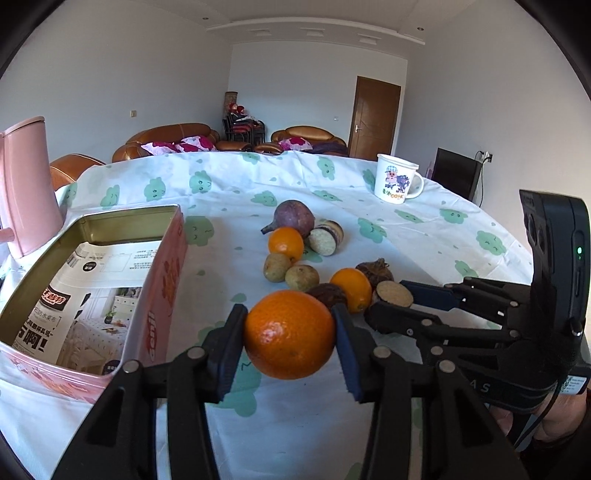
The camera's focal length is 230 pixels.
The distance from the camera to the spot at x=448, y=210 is 0.39 meters.
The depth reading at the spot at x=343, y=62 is 3.07 meters.
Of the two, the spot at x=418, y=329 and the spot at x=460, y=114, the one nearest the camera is the spot at x=418, y=329.
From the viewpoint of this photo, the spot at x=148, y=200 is 0.34 meters away.
